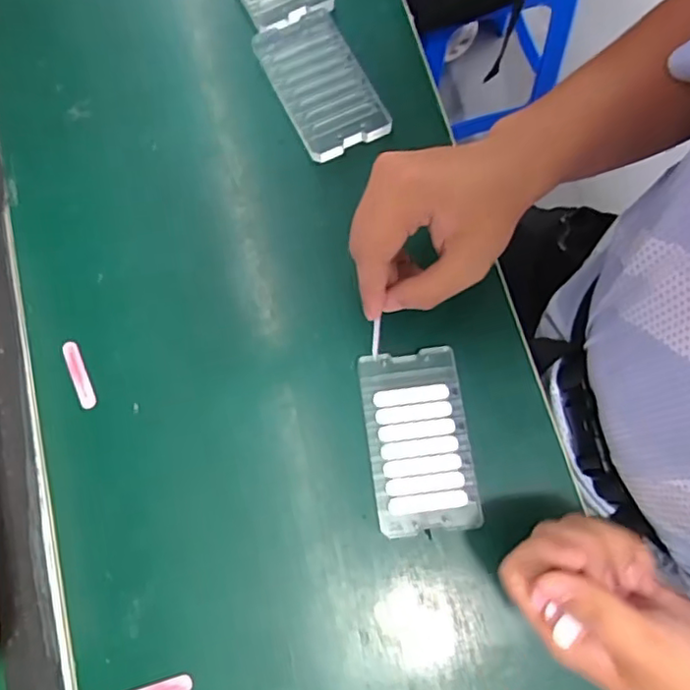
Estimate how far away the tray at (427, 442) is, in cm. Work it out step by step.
Opposite edges: (385, 354), (411, 537)
Real span ≈ 12.6 cm
Apparent span = √((411 - 385)² + (537 - 354)²) = 185 px
Focal length ≈ 600 px
Distance = focal length · real span / apparent span = 600 · 12.6 / 185 = 40.9 cm
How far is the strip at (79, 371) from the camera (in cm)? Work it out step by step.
Opposite edges: (67, 341), (91, 409)
Real span ≈ 5.2 cm
Apparent span = √((91 - 67)² + (409 - 341)²) = 72 px
Distance = focal length · real span / apparent span = 600 · 5.2 / 72 = 43.3 cm
